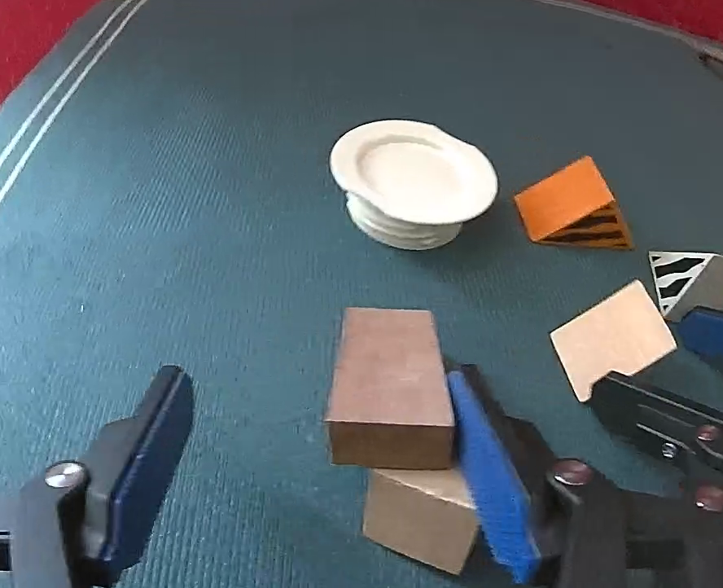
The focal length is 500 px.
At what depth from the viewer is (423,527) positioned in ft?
0.366

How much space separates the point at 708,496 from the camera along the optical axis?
70mm

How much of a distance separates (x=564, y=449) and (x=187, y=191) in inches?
6.94

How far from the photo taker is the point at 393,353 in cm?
12.9

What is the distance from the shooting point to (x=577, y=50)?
0.369m

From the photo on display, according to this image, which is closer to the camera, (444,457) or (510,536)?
(510,536)

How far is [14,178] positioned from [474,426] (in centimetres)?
22.5

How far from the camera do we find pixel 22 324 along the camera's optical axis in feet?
0.487

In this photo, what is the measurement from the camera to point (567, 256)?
0.204 meters

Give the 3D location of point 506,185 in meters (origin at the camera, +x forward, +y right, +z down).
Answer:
(0.230, 0.071, -0.051)

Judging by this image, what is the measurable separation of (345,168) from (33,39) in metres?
0.533

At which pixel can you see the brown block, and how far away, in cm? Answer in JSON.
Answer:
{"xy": [389, 388], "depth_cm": 11.5}

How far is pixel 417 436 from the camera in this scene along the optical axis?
0.343 ft

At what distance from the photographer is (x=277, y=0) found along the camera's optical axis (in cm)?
35.6

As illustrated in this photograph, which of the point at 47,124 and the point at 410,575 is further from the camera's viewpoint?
the point at 47,124

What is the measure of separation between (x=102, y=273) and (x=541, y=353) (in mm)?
162

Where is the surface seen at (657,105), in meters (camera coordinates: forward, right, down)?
(0.326, 0.238, -0.141)

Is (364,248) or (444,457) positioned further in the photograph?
(364,248)
